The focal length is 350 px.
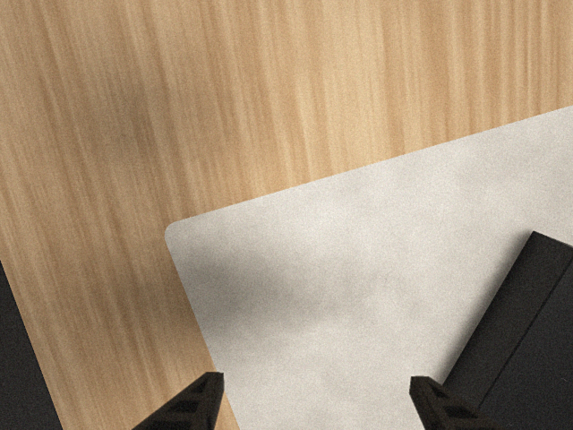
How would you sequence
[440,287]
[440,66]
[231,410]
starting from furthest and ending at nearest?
1. [231,410]
2. [440,287]
3. [440,66]

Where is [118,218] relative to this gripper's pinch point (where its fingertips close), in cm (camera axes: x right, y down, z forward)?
(-11.4, -5.5, 9.6)

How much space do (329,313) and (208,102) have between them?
0.485 ft

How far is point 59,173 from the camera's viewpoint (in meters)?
0.211

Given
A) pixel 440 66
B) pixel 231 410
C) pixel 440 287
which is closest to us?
pixel 440 66

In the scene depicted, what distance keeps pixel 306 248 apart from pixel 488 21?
15.5 centimetres

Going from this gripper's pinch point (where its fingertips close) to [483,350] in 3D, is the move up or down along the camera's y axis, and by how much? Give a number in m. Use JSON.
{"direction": "down", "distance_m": 0.023}

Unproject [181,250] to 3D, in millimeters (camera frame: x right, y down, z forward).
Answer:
(-66, 22, 218)

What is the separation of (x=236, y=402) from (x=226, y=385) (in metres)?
0.015

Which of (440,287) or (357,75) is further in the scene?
(440,287)

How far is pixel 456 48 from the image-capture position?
18.4cm

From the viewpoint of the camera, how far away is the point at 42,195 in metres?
0.215

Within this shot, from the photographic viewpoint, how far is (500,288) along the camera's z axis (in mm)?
212

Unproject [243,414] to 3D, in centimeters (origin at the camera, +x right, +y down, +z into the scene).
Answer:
(-3.0, 14.0, 24.5)

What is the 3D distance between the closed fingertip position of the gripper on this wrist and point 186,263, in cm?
12.7

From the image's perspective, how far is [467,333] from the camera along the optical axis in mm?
222

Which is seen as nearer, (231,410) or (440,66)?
(440,66)

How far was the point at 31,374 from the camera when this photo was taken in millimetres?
422

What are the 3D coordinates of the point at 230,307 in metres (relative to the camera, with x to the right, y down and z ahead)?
(-0.036, 0.060, 0.226)

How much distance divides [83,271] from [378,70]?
21.7 cm

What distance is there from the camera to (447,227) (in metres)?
0.206

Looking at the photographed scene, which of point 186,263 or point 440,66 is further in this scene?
point 186,263

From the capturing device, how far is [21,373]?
1.344 feet

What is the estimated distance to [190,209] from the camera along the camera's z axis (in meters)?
0.212

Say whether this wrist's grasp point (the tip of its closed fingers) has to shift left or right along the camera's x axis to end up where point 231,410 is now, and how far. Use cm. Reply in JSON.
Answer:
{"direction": "left", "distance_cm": 4.9}

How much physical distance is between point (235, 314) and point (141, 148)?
0.388 feet

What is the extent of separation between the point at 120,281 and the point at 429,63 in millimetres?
225
